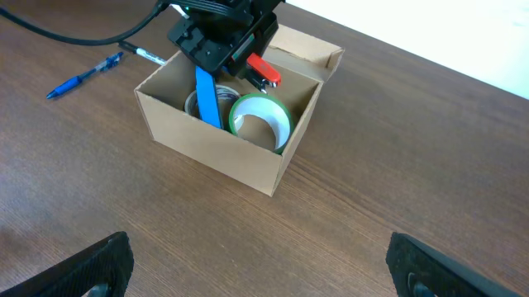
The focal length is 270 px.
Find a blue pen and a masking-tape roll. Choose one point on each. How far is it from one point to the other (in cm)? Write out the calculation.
Blue pen: pixel (111, 61), depth ≈ 47.0 cm
Masking-tape roll: pixel (258, 104), depth ≈ 37.4 cm
Difference across the image ≈ 27.7 cm
Depth difference = 47.0 - 37.4 = 9.6 cm
Distance = √(difference across the image² + depth difference²) = √(27.7² + 9.6²) = 29.3 cm
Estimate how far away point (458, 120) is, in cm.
48.0
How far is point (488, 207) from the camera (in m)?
0.385
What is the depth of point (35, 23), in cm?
52.0
